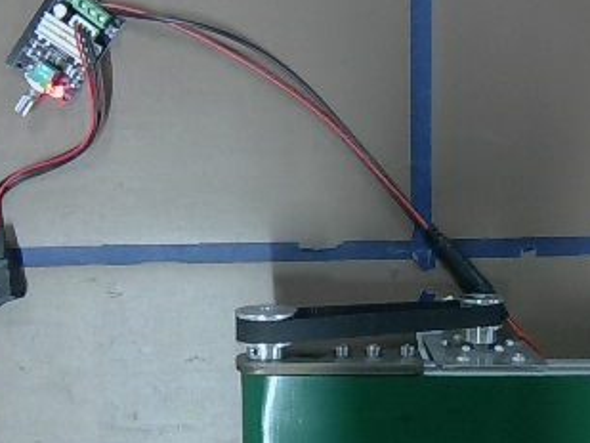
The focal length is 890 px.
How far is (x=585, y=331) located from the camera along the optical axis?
1.469 ft

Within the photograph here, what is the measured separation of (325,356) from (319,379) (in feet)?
0.046

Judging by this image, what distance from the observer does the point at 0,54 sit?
44.2 cm

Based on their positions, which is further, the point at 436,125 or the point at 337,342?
the point at 436,125

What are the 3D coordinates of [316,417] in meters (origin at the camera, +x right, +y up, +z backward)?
(0.009, -0.085, -0.379)

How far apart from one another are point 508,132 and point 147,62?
7.07 inches

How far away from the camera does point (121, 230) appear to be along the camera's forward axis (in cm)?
44.9

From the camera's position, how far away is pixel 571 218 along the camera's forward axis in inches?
17.43

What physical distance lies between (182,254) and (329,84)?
0.366 ft

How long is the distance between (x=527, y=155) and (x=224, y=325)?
0.174m

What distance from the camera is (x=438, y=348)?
1.307 feet

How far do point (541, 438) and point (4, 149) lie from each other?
290 mm

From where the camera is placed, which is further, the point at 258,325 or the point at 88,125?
the point at 88,125

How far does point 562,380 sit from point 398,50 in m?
0.176

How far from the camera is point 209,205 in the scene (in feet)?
1.465

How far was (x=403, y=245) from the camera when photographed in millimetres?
446

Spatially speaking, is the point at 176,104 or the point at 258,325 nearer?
the point at 258,325

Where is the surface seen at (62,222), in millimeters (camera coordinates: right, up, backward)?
(-117, -1, -449)

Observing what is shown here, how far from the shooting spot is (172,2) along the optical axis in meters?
0.437

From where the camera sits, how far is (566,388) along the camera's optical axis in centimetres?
37.6

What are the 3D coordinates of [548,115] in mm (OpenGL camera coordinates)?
(125, 52, -438)
